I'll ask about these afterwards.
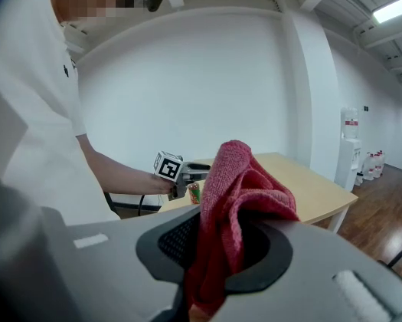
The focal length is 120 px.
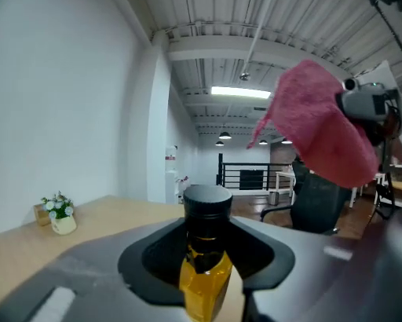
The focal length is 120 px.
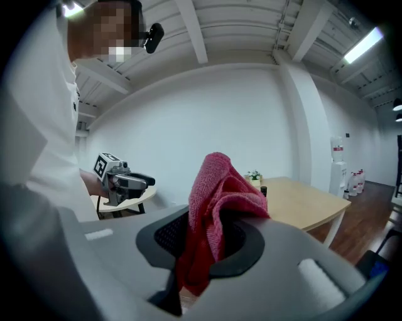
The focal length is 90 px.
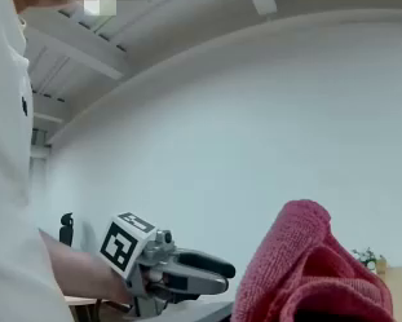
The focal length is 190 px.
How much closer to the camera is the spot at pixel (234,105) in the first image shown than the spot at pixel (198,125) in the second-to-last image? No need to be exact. 228 millimetres.
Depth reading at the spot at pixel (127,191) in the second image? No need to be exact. Roughly 1161 millimetres.
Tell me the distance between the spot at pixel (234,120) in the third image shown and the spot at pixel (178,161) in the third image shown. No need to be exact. Roughly 1018 millimetres.
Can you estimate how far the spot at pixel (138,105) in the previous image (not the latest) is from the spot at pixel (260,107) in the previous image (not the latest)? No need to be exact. Roughly 2208 millimetres.
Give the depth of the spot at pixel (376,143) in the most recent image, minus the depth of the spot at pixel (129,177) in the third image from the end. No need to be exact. -264 millimetres.
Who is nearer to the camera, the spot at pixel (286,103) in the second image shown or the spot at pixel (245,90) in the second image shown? The spot at pixel (286,103) in the second image shown.
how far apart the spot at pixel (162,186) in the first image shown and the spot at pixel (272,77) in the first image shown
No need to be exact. Roughly 1468 millimetres.
